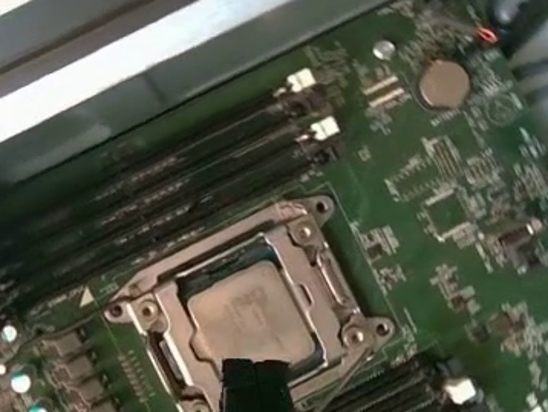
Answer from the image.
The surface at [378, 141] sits 254 millimetres from the camera.
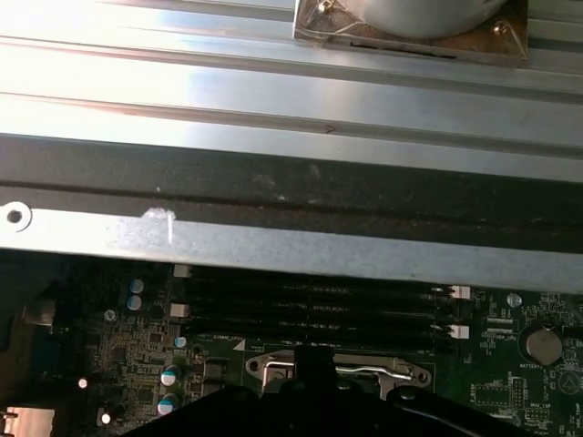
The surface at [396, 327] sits 201 millimetres from the camera.
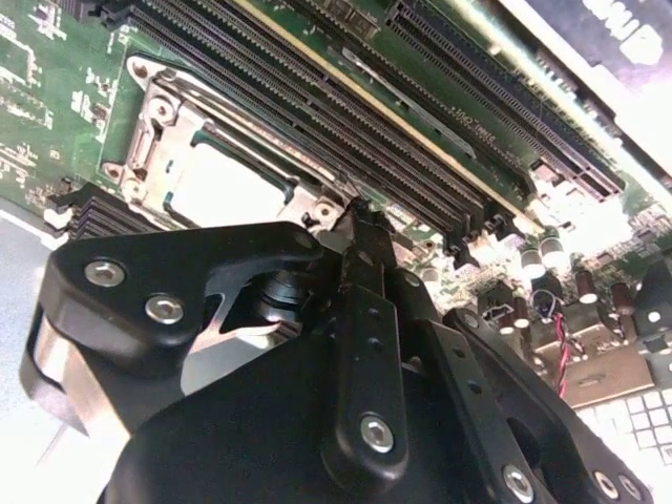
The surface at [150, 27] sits 129 millimetres from the camera.
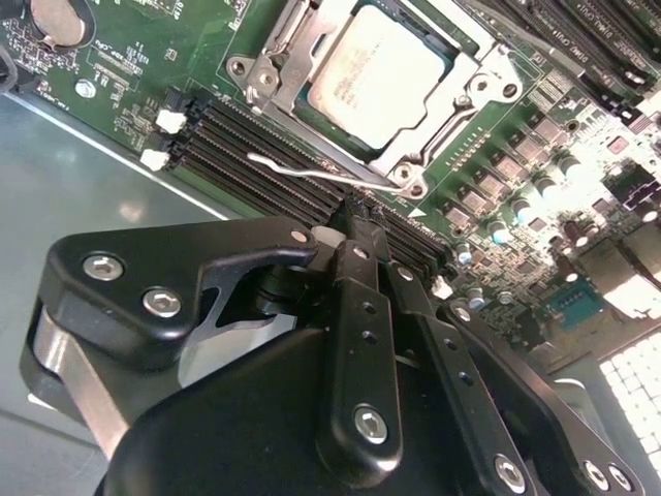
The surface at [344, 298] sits 91 millimetres from the camera.
